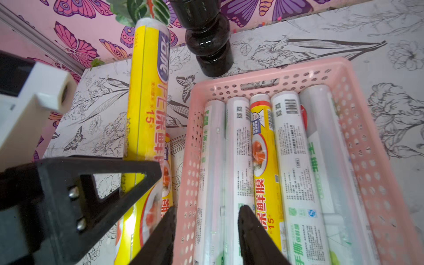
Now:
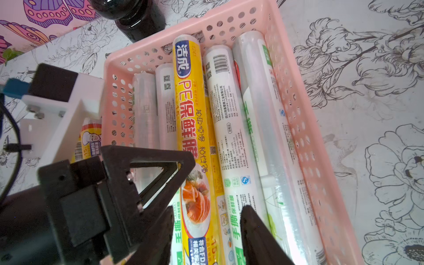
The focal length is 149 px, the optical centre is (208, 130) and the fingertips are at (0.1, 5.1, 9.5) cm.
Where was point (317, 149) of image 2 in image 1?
[395, 200]
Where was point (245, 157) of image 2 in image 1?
[312, 192]
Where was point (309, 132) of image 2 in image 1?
[384, 183]
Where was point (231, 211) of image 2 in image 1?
[295, 239]
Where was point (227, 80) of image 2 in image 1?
[296, 121]
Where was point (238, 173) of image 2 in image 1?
[304, 205]
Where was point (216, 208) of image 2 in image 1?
[279, 233]
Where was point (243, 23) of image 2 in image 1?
[315, 77]
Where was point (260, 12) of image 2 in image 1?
[333, 73]
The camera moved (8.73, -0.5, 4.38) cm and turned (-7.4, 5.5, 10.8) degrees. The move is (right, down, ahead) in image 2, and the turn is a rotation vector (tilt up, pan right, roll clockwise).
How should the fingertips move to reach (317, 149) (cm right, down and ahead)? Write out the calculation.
Same point in image 1: (395, 200)
Lens distortion: small
Corrected for the turn = (395, 200) rotated by (7.4, -5.5, -10.8) degrees = (363, 142)
Parallax in x = 363 - 317 = 46 px
Pixels from centre = 363 - 208 = 155 px
Depth = (focal length × move right - pixels from centre × move ahead) / parallax = (149 × 8.73 - 155 × 4.38) / 46 = (1300.77 - 678.9) / 46 = 621.87 / 46 = 13.5 cm
Right of the camera = (x - centre x) × depth / focal length = (317 - 208) × 13.5 / 149 = 9.9 cm
Down from the camera = (y - centre y) × depth / focal length = (149 - 130) × 13.5 / 149 = 1.7 cm
Offset = (right, down, depth) - fingertips = (9.9, 1.7, 13.5) - (0.1, 5.1, 9.5) = (9.8, -3.4, 4.0) cm
Would closing now pinch that exact spot? no
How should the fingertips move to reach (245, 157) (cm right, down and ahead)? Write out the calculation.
Same point in image 1: (312, 192)
Lens distortion: small
Corrected for the turn = (312, 192) rotated by (7.4, -5.5, -10.8) degrees = (296, 151)
Parallax in x = 296 - 245 = 51 px
Pixels from centre = 296 - 208 = 88 px
Depth = (focal length × move right - pixels from centre × move ahead) / parallax = (149 × 8.73 - 88 × 4.38) / 51 = (1300.77 - 385.44) / 51 = 915.33 / 51 = 17.9 cm
Right of the camera ≈ 4.5 cm
Down from the camera ≈ 3.0 cm
Offset = (right, down, depth) - fingertips = (4.5, 3.0, 17.9) - (0.1, 5.1, 9.5) = (4.4, -2.1, 8.4) cm
Would closing now pinch that exact spot? no
